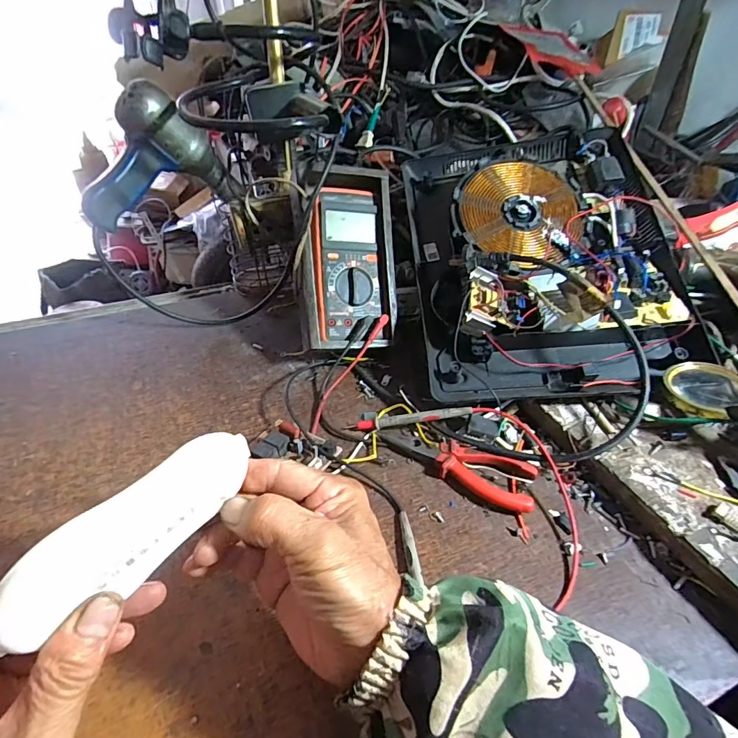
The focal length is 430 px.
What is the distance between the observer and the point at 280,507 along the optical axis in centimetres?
21.5

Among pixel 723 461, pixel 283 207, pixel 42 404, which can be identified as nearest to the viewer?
pixel 723 461

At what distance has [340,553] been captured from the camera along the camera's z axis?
21.4 cm

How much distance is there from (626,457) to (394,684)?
0.30 meters

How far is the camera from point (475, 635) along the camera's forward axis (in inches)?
7.91

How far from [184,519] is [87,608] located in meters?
0.05

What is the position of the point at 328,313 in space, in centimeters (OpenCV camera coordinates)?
(-4.5, -6.2, 48.7)

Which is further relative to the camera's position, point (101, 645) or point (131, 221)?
point (131, 221)

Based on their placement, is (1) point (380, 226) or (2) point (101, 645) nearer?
(2) point (101, 645)

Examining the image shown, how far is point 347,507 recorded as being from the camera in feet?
0.80

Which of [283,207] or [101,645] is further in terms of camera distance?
[283,207]

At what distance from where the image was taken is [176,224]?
6.144ft

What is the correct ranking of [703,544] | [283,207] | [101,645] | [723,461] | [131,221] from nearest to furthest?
[101,645]
[703,544]
[723,461]
[283,207]
[131,221]

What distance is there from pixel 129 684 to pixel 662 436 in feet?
1.54

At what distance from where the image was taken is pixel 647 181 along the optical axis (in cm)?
55.1

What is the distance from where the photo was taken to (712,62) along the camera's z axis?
31.82 inches

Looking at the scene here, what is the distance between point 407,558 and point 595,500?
18.2 cm

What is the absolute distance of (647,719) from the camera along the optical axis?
0.21m

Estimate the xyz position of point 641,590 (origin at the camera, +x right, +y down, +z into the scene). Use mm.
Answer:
(209, 170, 332)

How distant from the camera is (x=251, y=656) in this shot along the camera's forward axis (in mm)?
285

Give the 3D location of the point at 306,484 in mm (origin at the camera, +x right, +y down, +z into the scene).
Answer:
(-36, 67, 251)

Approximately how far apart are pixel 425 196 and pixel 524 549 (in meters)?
0.45

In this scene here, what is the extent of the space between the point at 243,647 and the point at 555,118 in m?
0.86
